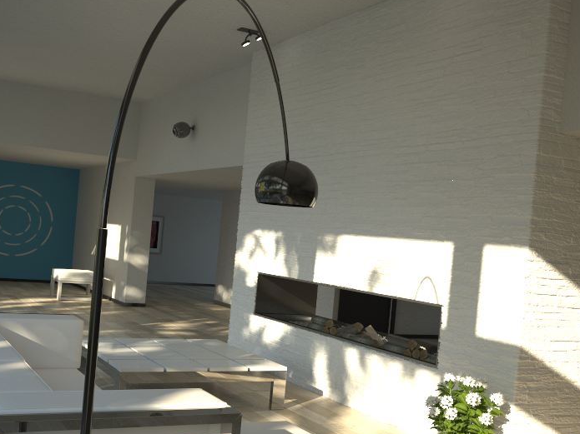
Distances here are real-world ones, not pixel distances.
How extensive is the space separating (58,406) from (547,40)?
3.34 m

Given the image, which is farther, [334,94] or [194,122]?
[194,122]

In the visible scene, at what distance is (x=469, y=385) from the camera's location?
4.02 m

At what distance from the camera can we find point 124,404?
2.30 metres

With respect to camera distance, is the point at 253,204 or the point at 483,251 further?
the point at 253,204

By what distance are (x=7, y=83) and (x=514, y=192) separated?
7910 mm

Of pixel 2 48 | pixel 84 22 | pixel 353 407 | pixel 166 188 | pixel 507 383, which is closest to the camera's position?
pixel 507 383

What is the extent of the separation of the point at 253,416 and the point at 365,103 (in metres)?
2.48

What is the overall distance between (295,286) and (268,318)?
1.91 feet

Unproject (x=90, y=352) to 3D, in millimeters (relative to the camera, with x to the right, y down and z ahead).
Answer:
(-475, 324, 1732)

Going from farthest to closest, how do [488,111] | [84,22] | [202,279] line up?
[202,279], [84,22], [488,111]

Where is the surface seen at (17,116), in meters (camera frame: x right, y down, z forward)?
(-3.76, -1.40, 10.14)

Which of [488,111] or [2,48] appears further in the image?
[2,48]

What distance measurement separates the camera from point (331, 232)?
19.5ft

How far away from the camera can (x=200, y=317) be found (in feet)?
34.0

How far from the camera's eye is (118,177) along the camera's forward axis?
463 inches

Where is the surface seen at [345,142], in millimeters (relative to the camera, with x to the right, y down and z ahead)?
(438, -590, 5884)

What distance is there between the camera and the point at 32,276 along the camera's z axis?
44.5 ft

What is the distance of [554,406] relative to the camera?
14.2 ft

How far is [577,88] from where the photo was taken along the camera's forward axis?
422cm

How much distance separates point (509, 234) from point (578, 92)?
869 mm

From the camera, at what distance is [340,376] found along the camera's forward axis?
18.5 ft

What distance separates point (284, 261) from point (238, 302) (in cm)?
98
